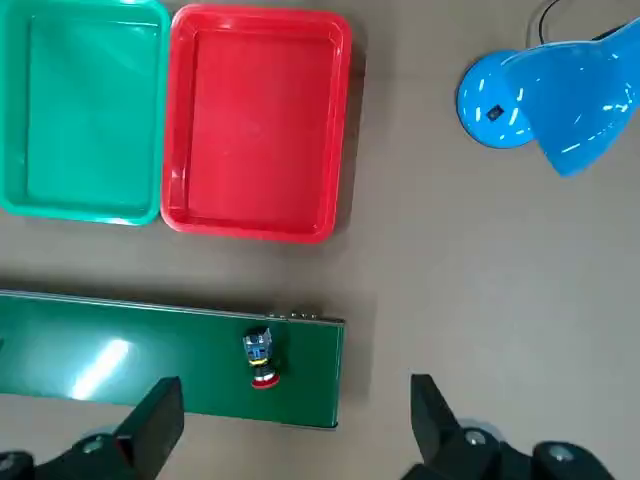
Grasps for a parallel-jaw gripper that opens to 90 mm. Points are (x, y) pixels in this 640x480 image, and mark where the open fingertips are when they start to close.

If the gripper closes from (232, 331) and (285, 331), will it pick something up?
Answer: Yes

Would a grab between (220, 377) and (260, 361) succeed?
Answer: No

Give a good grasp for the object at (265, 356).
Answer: [[242, 350], [284, 360]]

